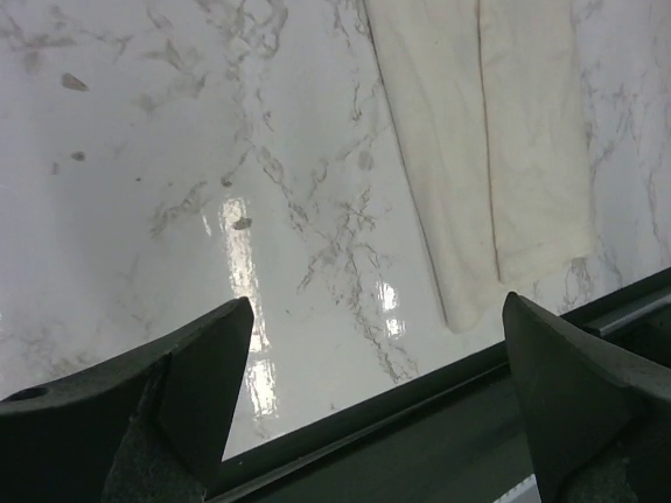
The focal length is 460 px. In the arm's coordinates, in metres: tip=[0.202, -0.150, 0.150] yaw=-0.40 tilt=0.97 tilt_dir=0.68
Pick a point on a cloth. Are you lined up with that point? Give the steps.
Cloth: at (475, 46)
Spot straight below the gripper: (239, 270)
Gap right in the image ≈ 0.184 m
Gap up in the image ≈ 0.165 m
Image right, in the arm's axes = (cos(yaw), sin(yaw)) = (cos(-0.40), sin(-0.40)) = (0.921, -0.389)
Image up, in the arm's axes = (-sin(yaw), cos(yaw)) = (0.389, 0.921)
Move = gap right × image right + gap up × image up = 0.184 × (0.921, -0.389) + 0.165 × (0.389, 0.921) = (0.234, 0.080) m
Target = tip + move = (0.202, -0.150) + (0.234, 0.080) = (0.436, -0.070) m
Length of the move = √(0.234² + 0.080²) = 0.247 m
Lined up (within 0.02 m)? 0.247 ≥ 0.02, so no
